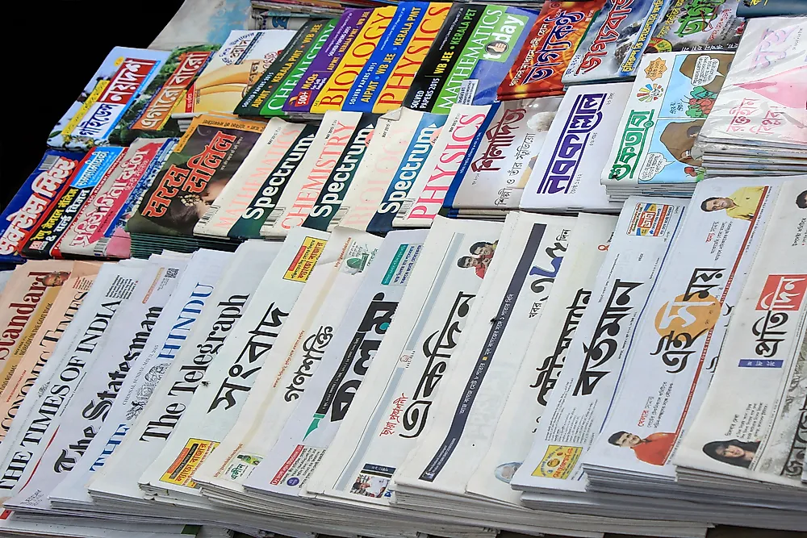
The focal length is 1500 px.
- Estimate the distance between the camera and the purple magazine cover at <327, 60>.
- Somewhere near 2.17 m.
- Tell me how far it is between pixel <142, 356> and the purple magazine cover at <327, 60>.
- About 0.60 m.
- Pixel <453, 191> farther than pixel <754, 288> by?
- Pixel <453, 191> is 0.37 m farther back.
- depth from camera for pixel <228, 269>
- About 1.82 m.
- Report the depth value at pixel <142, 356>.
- Around 1.78 m.
